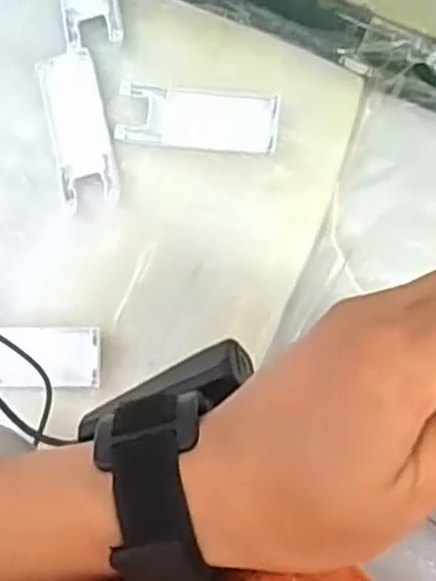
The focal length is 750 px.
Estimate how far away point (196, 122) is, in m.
0.495
